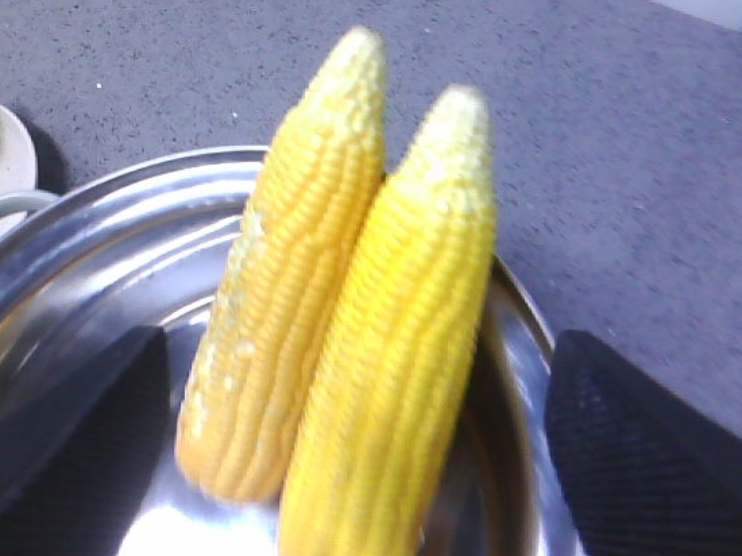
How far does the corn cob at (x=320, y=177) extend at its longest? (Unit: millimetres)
163 millimetres.
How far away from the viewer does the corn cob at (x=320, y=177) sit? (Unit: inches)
8.3 inches.
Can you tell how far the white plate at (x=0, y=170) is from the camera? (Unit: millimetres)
450 millimetres.
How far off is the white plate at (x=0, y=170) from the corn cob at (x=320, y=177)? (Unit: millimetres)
331 millimetres.
